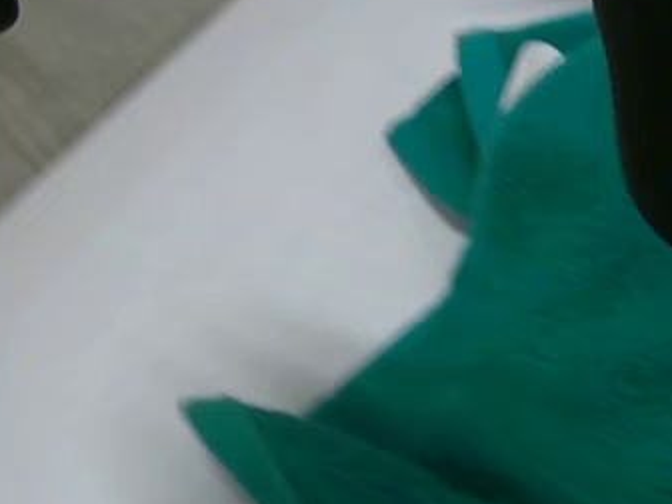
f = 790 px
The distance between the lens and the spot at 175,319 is 395 mm.
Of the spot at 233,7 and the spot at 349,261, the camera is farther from the spot at 233,7.
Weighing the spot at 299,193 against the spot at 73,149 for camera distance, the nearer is the spot at 299,193.
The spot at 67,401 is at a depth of 394 mm.
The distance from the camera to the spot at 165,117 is 613 mm.
